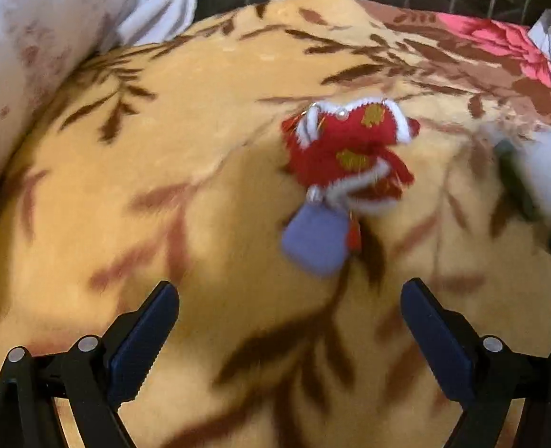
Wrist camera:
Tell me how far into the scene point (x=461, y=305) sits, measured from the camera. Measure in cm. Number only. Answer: 12.9
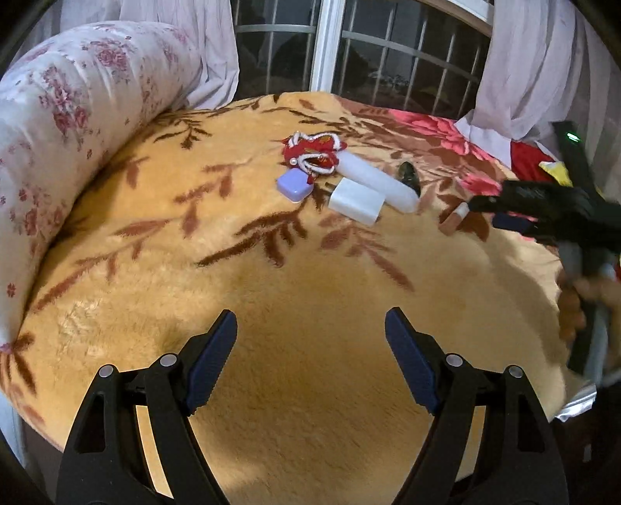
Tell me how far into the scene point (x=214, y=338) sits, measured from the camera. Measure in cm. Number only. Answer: 8.6
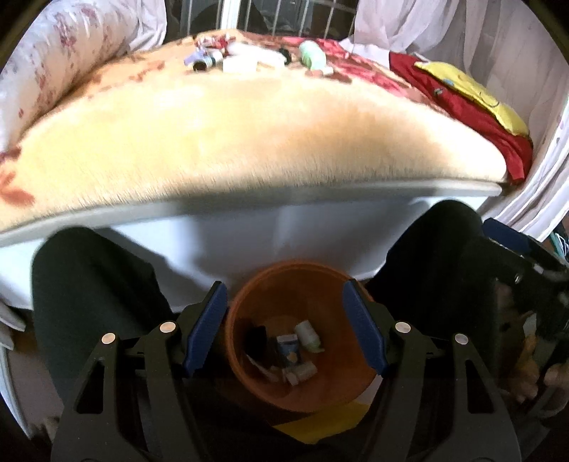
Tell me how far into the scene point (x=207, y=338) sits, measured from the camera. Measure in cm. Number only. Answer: 8.0
